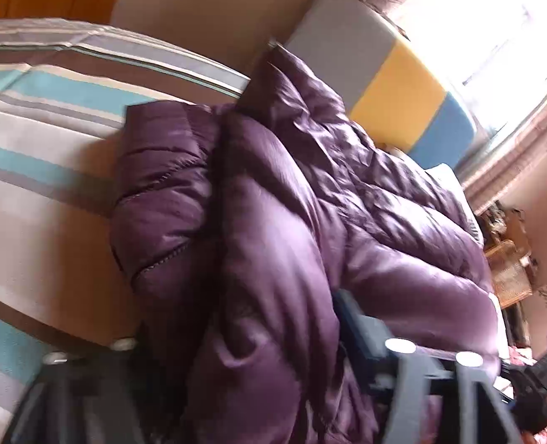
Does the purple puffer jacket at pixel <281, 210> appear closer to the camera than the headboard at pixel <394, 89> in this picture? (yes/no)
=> yes
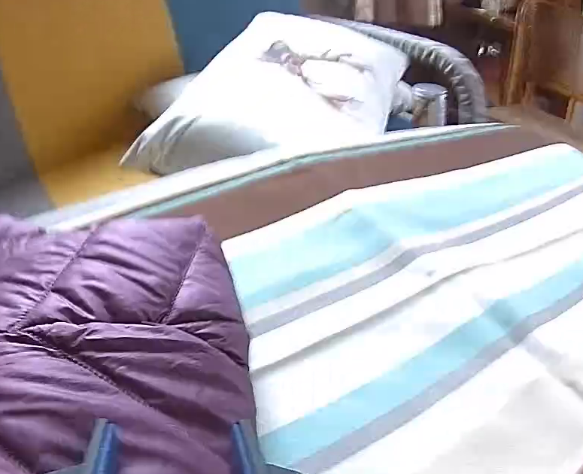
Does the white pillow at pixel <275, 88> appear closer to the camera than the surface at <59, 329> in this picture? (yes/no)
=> no
